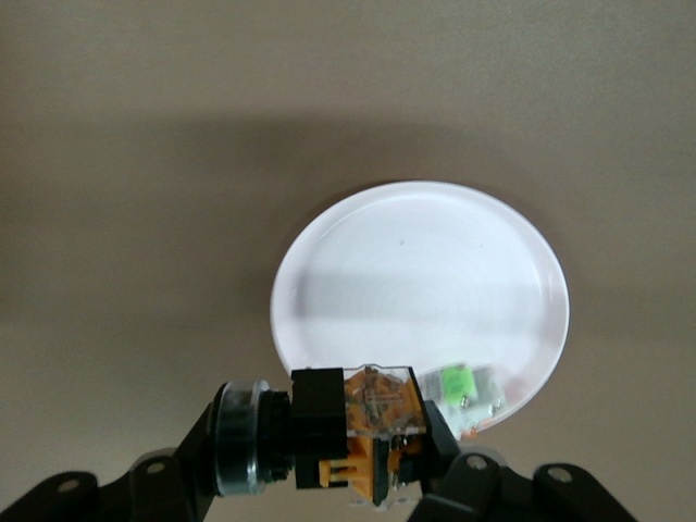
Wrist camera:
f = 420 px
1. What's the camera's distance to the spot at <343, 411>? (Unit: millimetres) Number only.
126
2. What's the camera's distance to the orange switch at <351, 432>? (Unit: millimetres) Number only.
122
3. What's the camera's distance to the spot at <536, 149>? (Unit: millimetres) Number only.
234
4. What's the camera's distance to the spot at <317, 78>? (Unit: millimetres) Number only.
234
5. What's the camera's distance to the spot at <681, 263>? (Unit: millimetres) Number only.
249
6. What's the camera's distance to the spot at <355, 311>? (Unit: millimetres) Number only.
283
